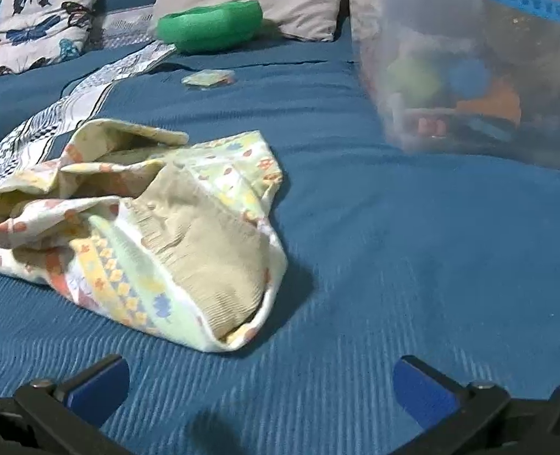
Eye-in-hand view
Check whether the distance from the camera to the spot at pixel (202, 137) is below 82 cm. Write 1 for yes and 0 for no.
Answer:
1
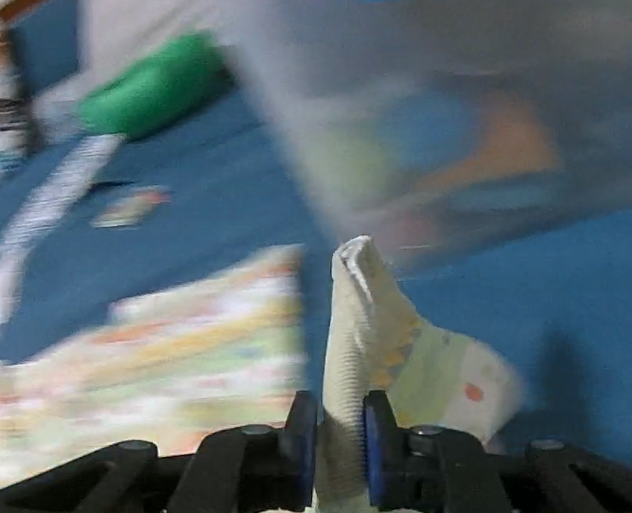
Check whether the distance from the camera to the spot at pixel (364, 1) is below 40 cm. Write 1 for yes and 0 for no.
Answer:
1
